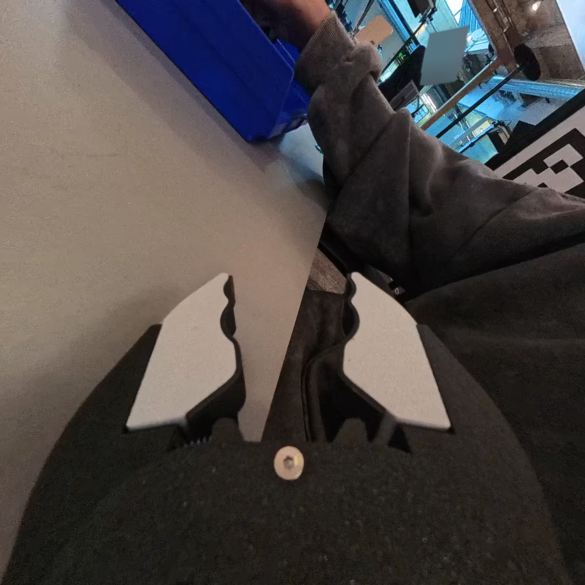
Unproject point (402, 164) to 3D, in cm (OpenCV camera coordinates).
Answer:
(16.1, -18.8, 36.1)

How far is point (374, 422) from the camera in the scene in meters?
0.065

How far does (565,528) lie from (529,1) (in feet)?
22.564

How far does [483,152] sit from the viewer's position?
8.284 ft

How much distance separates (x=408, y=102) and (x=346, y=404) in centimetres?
416.0

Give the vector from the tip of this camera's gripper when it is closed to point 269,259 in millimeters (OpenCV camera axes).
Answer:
(-23, -25, 114)

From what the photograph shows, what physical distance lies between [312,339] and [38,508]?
291 millimetres

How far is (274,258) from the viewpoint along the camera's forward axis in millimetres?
263

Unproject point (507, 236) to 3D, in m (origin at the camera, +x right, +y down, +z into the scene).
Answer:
(0.293, -0.076, 0.334)

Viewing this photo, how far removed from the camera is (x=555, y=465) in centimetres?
17.1

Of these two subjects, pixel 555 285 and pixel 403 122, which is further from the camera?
pixel 403 122

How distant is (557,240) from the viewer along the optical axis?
280mm

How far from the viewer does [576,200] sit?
30.9 centimetres

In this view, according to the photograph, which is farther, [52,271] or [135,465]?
[52,271]

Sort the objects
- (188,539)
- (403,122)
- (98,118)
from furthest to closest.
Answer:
1. (403,122)
2. (98,118)
3. (188,539)

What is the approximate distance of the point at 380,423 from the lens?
0.064 m

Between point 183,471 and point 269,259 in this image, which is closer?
point 183,471

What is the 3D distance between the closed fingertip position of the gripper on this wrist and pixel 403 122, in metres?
0.338

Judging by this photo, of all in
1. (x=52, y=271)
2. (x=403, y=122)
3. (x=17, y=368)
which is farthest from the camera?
(x=403, y=122)

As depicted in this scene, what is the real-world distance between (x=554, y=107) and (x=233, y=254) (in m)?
6.323

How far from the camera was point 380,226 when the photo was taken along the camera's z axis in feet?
1.342

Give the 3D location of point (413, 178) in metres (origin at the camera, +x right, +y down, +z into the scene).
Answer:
(0.193, -0.181, 0.390)

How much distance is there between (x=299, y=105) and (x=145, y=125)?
33.7cm

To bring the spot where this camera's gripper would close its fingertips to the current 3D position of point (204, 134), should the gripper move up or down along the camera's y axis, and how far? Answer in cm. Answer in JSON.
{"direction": "up", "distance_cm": 17.3}

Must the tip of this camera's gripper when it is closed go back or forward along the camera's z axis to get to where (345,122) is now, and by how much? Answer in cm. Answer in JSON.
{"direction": "forward", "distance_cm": 21.0}

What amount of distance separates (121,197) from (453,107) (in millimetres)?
6742

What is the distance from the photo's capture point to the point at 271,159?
1.208ft
